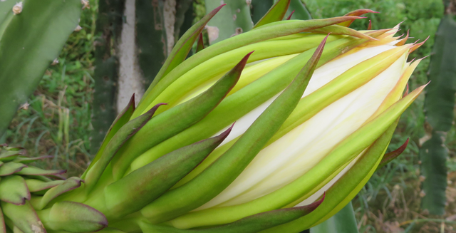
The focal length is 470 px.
the creamy white petal near (311, 132), width
Report lengths in cm. Number only.

3.3

From the camera, how far is the creamy white petal near (311, 132), in cm? Number only.

20.6

Looking at this picture, how long is the dark green leaf-like sepal near (234, 154), in cm? Number only.

10.5

